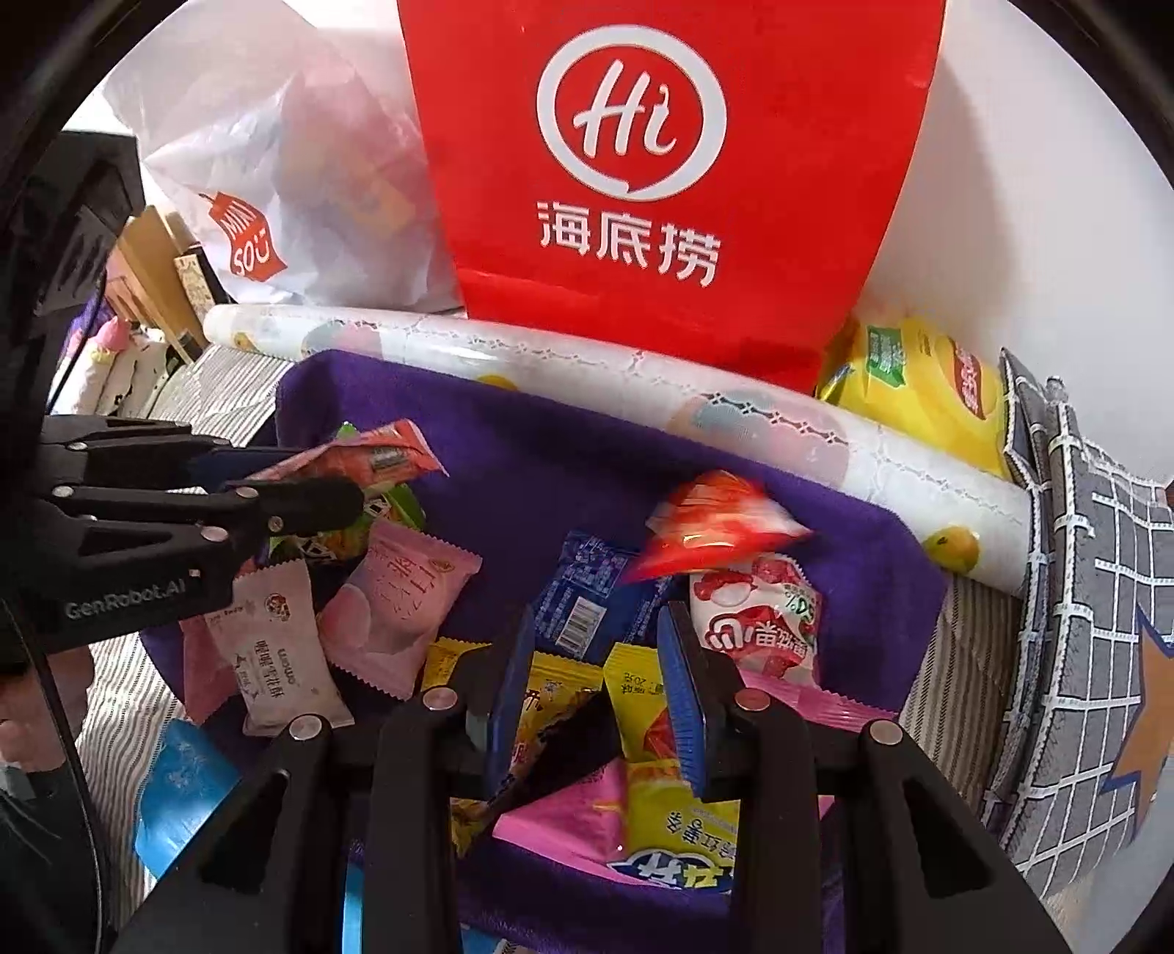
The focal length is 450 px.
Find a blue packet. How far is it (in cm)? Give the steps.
Pixel: (585, 610)
Edge pixels: (583, 660), (616, 547)
Apparent size = √((616 - 583)² + (660 - 547)²) = 118 px
Actual size ≈ 4.8 cm
Depth = focal length · actual size / apparent size = 450 · 4.8 / 118 = 18.3 cm
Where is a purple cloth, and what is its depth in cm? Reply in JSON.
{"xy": [536, 468], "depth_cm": 21.6}
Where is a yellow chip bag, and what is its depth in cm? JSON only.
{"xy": [682, 842], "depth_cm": 9.0}
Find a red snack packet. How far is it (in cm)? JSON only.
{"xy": [719, 521], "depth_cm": 17.3}
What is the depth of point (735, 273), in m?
0.178
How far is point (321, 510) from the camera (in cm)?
12.7
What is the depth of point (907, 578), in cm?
16.3
